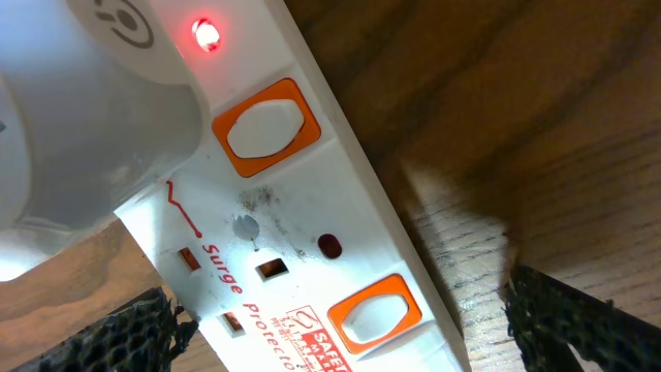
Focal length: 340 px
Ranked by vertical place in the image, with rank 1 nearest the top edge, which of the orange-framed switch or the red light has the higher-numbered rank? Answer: the orange-framed switch
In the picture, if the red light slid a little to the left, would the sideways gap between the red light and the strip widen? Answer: yes
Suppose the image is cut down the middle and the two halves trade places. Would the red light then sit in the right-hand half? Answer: yes
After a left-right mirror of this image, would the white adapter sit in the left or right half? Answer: right
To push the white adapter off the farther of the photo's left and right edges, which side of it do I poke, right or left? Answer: left
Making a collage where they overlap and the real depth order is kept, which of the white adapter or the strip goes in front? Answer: the white adapter
